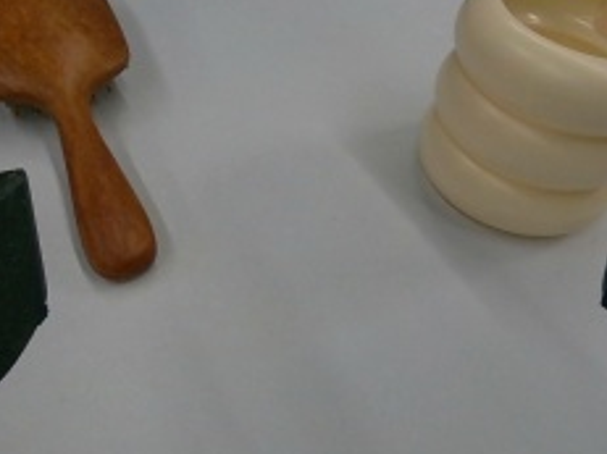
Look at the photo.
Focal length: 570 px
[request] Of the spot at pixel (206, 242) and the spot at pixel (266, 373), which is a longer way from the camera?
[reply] spot at pixel (206, 242)
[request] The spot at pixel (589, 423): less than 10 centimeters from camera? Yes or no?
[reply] No
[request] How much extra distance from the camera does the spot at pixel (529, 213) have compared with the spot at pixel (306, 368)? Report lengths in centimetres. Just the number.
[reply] 4.3
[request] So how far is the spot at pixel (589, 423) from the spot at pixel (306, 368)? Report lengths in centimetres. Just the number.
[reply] 11.3
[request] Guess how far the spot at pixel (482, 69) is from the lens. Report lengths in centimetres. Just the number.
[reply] 24.3
